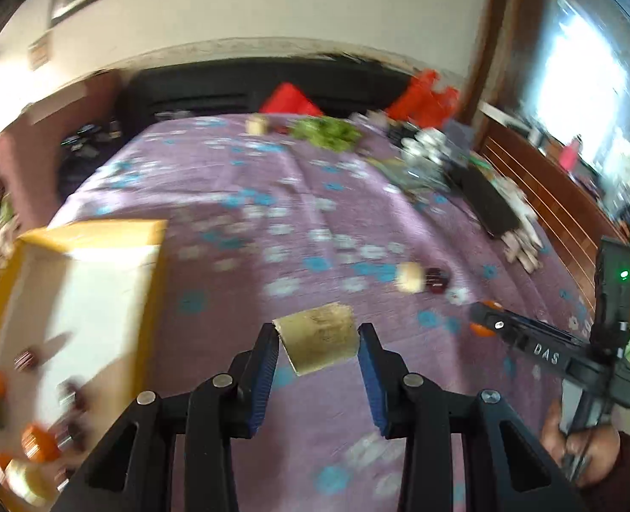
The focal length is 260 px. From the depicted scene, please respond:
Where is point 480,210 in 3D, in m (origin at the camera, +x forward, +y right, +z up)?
(0.359, 0.267, 0.075)

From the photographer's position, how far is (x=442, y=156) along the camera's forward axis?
39.3 cm

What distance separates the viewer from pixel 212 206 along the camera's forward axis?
0.31 metres

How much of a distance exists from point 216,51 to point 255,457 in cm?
176.3

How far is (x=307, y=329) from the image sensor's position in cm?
10.8

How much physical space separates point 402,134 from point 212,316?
1.686ft

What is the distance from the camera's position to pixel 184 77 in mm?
1056

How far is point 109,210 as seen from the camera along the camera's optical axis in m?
0.28

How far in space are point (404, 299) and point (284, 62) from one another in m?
1.41

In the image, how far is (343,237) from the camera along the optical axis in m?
0.29

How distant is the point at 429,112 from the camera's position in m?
0.97

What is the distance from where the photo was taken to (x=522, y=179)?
837 mm

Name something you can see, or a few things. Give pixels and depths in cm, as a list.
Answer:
- tan block (318, 342): 10.7 cm
- yellow box (93, 235): 20.8 cm

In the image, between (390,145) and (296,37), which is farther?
(296,37)

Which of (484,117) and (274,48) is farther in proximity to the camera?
(274,48)

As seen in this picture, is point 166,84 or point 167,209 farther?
point 166,84

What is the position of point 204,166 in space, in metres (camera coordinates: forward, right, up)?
(0.379, -0.177, 0.145)

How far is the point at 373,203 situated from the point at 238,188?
0.603 ft
